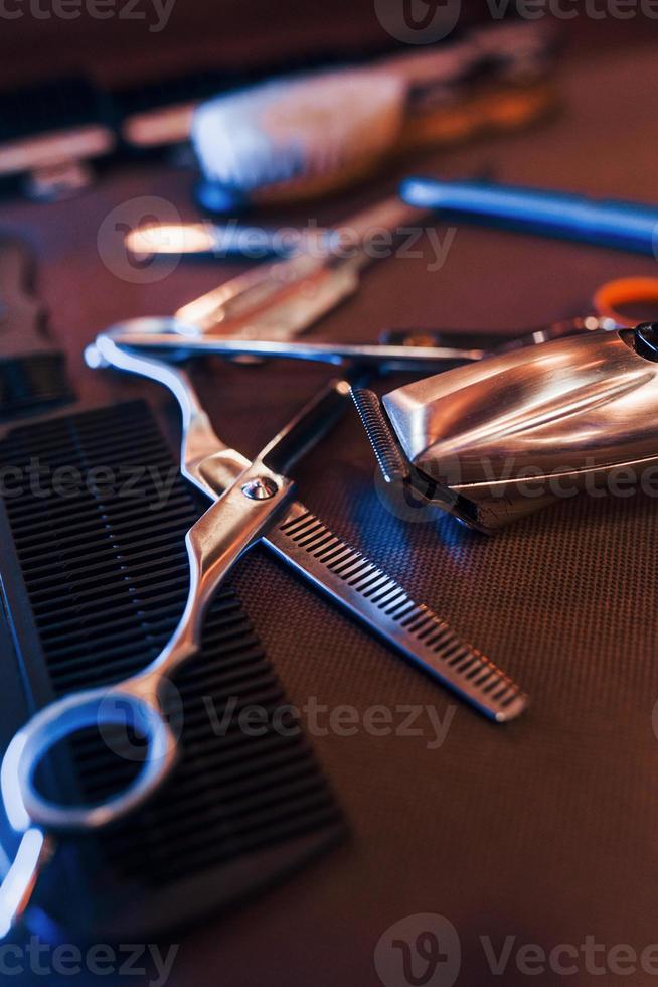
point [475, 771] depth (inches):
11.6
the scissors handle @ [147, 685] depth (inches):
11.3
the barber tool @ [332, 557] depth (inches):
12.9
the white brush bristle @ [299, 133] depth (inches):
17.7
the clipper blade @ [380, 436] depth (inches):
12.6
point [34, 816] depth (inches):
10.4
